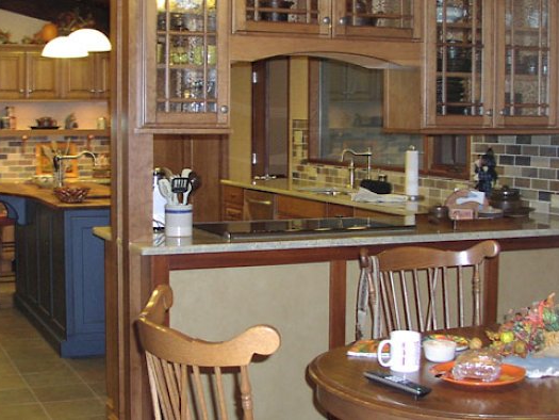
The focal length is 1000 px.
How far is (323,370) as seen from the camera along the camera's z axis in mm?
2492

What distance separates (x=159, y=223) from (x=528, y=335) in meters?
2.30

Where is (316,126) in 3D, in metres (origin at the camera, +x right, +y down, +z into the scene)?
(0.27, -0.61, 7.24)

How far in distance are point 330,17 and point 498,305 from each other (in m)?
1.52

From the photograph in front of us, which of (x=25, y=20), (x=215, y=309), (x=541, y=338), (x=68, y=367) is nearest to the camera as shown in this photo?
(x=541, y=338)

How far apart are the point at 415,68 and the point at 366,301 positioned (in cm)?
135

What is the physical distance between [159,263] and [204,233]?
0.42 meters

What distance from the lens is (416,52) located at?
4489 mm

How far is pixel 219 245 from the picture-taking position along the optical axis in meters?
3.90

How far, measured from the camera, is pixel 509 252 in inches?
180

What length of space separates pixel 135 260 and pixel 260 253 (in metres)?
0.50

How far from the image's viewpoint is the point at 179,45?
13.0 ft

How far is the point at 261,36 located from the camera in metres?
4.09

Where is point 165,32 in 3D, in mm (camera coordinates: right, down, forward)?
(-452, -703, 3941)

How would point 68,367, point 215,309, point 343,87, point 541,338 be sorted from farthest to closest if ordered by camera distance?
point 343,87, point 68,367, point 215,309, point 541,338

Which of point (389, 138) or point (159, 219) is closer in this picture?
point (159, 219)

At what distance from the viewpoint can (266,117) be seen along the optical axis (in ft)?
24.3

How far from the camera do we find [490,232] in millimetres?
4489

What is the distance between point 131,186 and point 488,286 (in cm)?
168

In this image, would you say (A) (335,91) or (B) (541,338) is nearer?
(B) (541,338)

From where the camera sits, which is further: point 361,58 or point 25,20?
point 25,20

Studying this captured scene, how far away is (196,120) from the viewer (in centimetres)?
400

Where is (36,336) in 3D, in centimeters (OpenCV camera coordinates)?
(-164, 85, 669)
